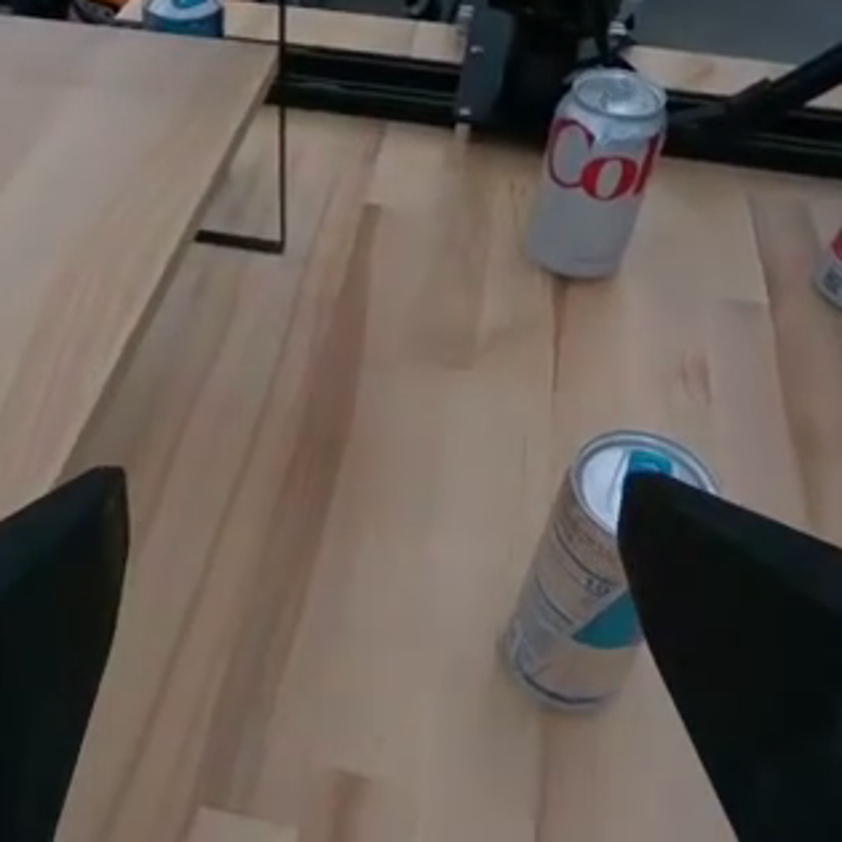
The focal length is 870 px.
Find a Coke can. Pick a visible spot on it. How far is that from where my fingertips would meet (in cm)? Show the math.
Where the fingertips would meet: at (398, 520), depth ~ 11.0 cm
Coke can: at (608, 129), depth ~ 49.5 cm
Forward = object depth - fingertip depth = 49.5 - 11.0 = 38.5 cm
Right of the fingertips ~ 15.6 cm
Down from the fingertips ~ -15.7 cm
Total distance = sqrt(forward**2 + right**2 + down**2) = sqrt(38.5**2 + 15.6**2 + (-15.7)**2) = 44.4 cm
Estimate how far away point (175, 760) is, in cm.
36.2
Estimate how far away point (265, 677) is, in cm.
38.8
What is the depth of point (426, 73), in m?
0.734
